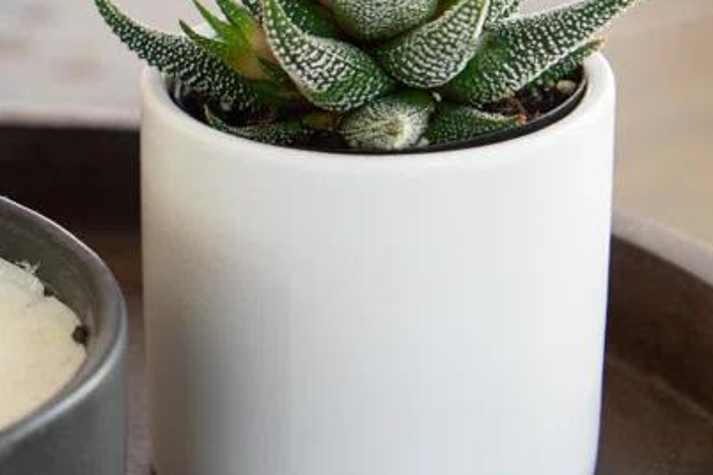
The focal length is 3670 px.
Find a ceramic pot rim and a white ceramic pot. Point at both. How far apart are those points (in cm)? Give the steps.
Ceramic pot rim: at (382, 160), depth: about 61.2 cm
White ceramic pot: at (376, 330), depth: about 62.0 cm
Difference in the image plane: about 2.9 cm
Depth difference = 62.0 - 61.2 = 0.8 cm
Straight-line distance = sqrt(difference in the image plane^2 + depth difference^2) = sqrt(2.9^2 + 0.8^2) = 3.0 cm
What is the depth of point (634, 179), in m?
0.855
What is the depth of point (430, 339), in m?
0.621
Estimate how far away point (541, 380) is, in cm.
63.1
